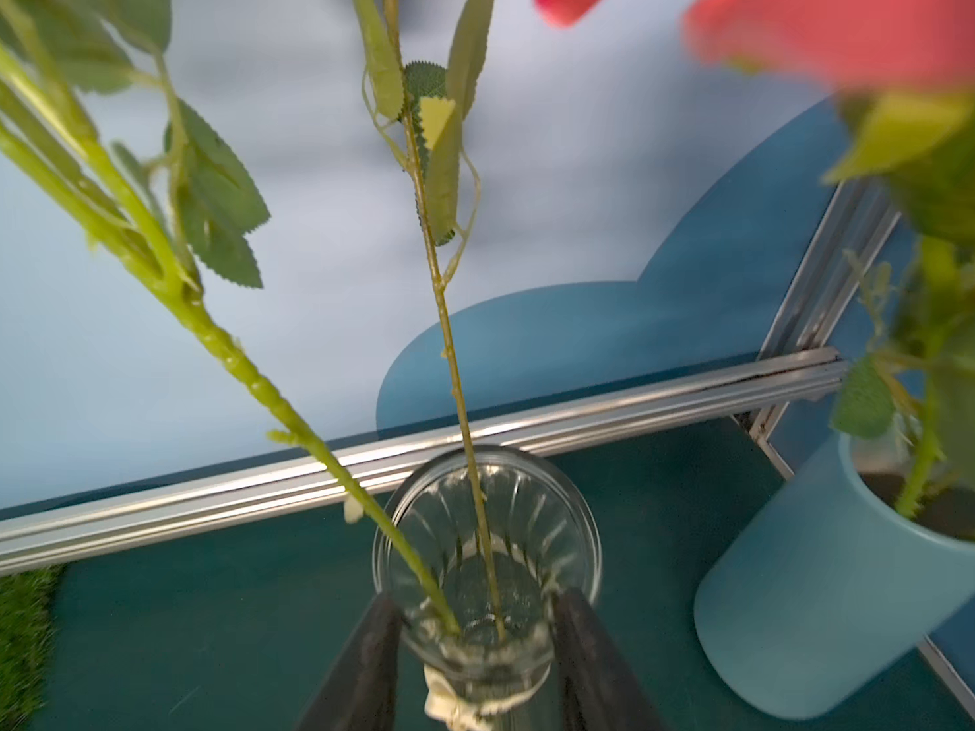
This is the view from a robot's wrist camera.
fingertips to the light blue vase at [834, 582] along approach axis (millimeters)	101
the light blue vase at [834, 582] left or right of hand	right
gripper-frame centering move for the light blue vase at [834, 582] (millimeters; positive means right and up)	[186, -106]
